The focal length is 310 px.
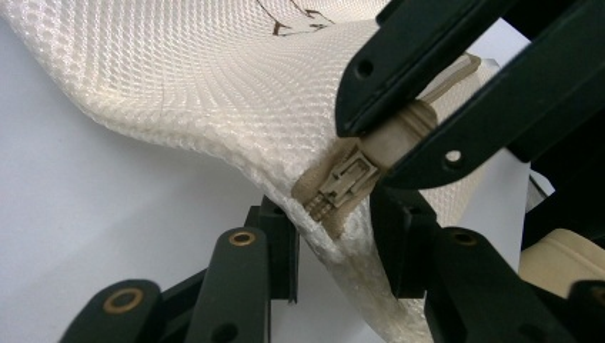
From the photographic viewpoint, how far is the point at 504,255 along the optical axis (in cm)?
17.1

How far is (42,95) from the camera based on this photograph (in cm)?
11.3

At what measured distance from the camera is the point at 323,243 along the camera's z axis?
2.67 inches

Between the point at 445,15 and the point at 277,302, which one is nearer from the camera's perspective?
the point at 445,15

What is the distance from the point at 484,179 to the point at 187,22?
194 millimetres

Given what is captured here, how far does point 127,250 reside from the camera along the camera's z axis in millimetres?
99

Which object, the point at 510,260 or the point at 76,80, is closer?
the point at 76,80

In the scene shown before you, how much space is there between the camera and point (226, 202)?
121mm

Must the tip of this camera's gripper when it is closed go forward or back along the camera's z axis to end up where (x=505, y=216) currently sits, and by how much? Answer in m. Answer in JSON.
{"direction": "forward", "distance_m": 0.076}

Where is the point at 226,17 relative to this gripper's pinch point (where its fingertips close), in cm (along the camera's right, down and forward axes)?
(-4.9, -8.7, 4.7)

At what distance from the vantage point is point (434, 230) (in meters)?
0.067

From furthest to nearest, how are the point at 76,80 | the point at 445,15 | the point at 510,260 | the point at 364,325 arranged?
the point at 510,260 → the point at 364,325 → the point at 76,80 → the point at 445,15

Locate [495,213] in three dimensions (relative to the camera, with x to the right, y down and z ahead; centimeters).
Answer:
(11.8, 2.6, 18.7)

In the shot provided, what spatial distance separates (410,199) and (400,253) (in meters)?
0.013

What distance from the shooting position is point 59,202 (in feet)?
0.320

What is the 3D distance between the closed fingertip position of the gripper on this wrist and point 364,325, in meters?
0.054

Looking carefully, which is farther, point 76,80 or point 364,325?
point 364,325

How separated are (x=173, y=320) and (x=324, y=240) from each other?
3.3 cm

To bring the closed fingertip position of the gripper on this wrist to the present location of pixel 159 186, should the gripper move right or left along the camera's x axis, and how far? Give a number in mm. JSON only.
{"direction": "left", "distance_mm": 62}

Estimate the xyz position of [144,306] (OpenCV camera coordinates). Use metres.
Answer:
(-0.024, 0.021, 0.047)

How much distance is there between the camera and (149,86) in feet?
0.347

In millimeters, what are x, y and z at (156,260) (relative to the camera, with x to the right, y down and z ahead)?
(-48, 29, 101)

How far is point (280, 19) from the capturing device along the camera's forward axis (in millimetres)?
186

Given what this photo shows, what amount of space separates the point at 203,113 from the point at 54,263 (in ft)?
0.211

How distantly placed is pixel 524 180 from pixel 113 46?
0.254 metres

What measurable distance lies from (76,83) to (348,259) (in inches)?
3.67

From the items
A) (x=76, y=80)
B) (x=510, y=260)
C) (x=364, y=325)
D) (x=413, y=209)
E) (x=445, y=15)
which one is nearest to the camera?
(x=445, y=15)
